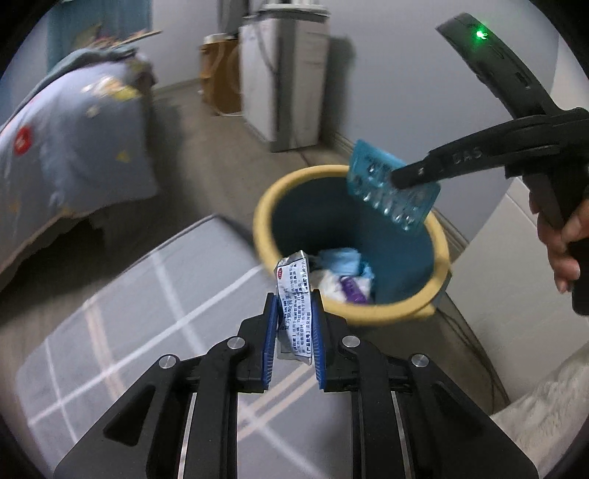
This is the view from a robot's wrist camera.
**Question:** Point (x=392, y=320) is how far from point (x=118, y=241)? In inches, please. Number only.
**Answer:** 26.5

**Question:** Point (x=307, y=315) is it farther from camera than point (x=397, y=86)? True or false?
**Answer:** false

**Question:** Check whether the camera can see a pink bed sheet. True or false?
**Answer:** false

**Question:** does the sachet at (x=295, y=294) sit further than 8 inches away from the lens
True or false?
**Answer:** false

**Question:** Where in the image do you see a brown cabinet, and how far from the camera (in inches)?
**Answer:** (x=221, y=77), 39.9 inches

